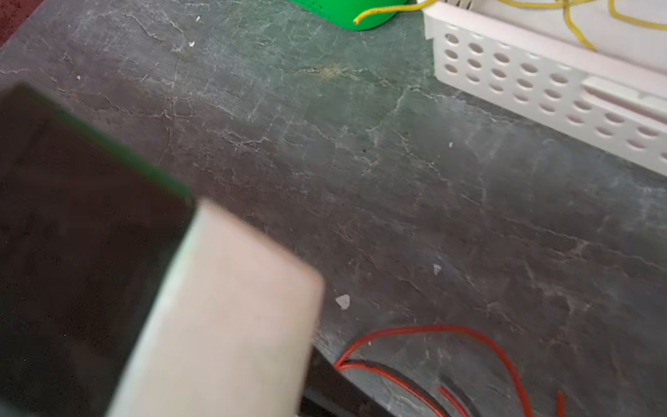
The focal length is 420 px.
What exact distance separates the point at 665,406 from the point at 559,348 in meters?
0.044

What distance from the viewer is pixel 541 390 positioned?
0.833ft

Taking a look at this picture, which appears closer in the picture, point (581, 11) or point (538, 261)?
point (538, 261)

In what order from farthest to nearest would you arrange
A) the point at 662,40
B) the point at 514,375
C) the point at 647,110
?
the point at 662,40
the point at 514,375
the point at 647,110

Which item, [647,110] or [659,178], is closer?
[647,110]

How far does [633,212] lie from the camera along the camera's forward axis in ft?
0.903

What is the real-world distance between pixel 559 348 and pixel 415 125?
0.148m

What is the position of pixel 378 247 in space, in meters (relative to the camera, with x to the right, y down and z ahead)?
(0.026, 0.023, 0.292)

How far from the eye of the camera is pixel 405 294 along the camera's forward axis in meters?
0.279

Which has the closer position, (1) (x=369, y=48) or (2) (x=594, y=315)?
(2) (x=594, y=315)

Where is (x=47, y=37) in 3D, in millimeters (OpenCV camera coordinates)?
(-337, -189, 434)

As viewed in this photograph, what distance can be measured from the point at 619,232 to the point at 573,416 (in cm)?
9.6

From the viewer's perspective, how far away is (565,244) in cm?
27.5

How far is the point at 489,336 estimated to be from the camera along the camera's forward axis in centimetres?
26.5

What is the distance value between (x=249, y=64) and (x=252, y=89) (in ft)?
0.083

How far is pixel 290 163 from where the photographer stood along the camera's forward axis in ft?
1.059

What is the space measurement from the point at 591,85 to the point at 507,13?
0.407 feet

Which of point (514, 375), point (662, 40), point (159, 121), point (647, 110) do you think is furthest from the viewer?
point (159, 121)

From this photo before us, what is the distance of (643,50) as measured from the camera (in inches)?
11.86

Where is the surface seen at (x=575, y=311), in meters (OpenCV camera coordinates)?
(0.124, 0.050, 0.263)

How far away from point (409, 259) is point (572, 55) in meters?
0.132

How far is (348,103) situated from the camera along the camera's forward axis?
13.01 inches

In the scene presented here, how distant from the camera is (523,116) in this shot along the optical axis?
0.998 feet
